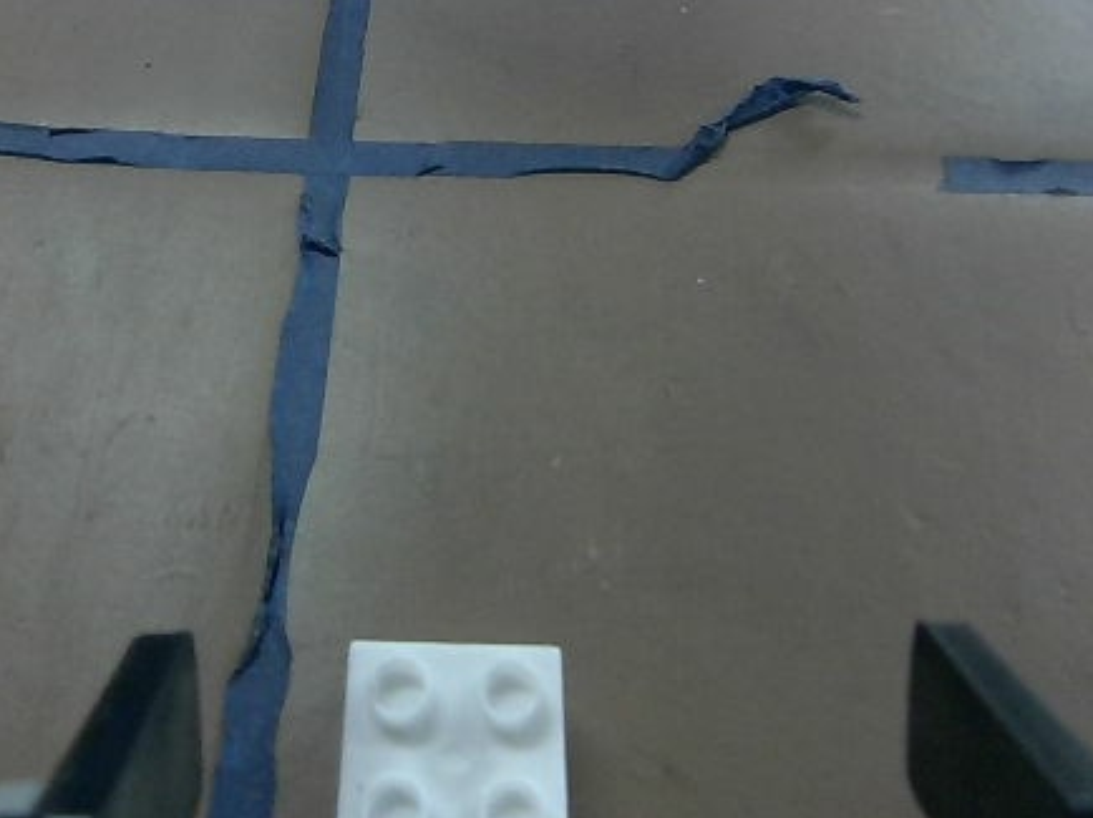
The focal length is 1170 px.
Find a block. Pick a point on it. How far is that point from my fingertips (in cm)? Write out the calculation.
Where the fingertips would meet: at (547, 658), depth ~ 16.0 cm
Block: at (452, 726), depth ~ 16.6 cm
Ahead = object depth - fingertip depth = 16.6 - 16.0 = 0.6 cm
Right of the fingertips ~ -1.3 cm
Down from the fingertips ~ 1.2 cm
Straight-line distance = sqrt(ahead**2 + right**2 + down**2) = sqrt(0.6**2 + (-1.3)**2 + 1.2**2) = 1.9 cm
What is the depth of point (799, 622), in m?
0.196
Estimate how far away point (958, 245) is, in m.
0.244
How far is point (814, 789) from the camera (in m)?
0.180
